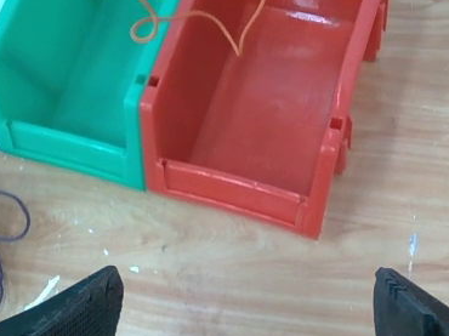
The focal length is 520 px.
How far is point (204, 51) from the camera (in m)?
0.355
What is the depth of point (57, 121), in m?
0.405
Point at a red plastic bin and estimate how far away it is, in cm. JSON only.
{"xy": [246, 124], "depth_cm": 37.9}
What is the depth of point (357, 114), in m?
0.370
